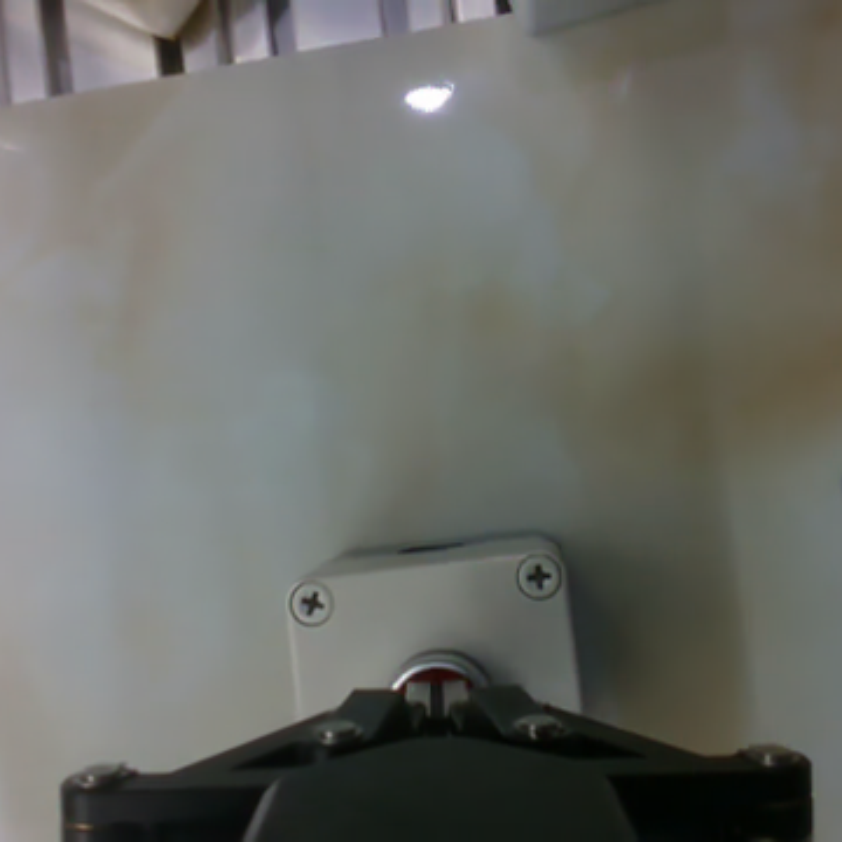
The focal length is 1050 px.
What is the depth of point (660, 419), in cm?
35.2
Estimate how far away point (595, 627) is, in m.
0.349
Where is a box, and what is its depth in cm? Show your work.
Position in the image: (431, 613)
Edges: (287, 644), (572, 619)
Size in pixels = sqrt((572 - 287)**2 + (644 - 619)**2) = 286 px
True size ~ 7.2 cm
Depth = focal length * true size / size in pixels = 1050 * 7.2 / 286 = 26.4 cm
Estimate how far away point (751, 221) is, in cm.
35.5
